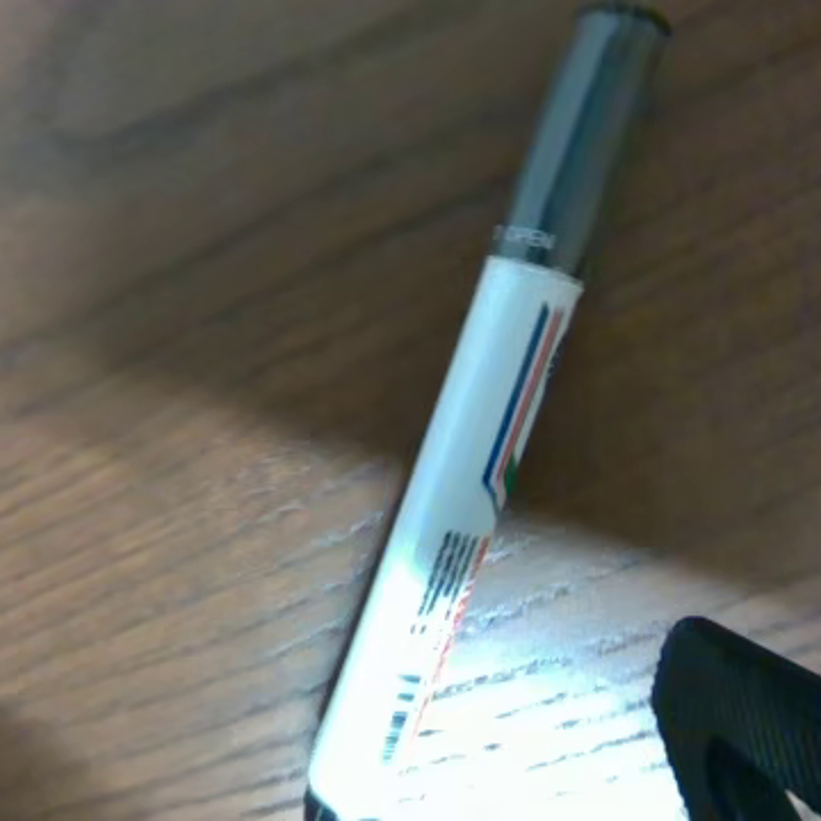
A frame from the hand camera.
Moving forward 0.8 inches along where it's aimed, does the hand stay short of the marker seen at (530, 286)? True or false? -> True
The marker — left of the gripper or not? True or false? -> False
